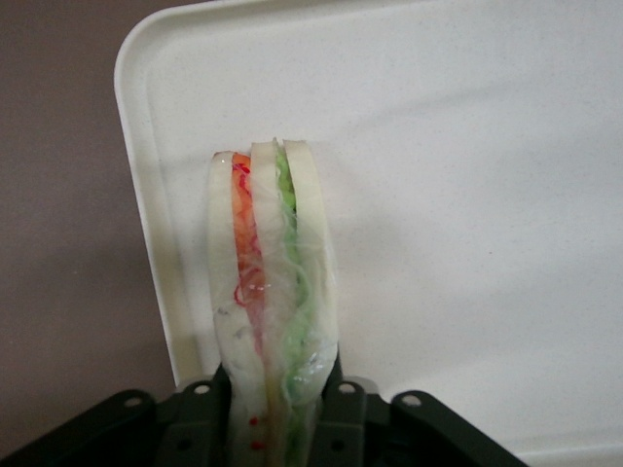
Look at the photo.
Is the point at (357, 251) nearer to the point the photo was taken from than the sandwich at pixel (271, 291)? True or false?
False.
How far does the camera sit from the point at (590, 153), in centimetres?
18.9 cm.
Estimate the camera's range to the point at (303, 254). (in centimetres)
13.4 cm.
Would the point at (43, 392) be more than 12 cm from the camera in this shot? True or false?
True.
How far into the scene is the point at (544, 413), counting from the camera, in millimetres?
211 mm.
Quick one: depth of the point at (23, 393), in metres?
0.218 m.
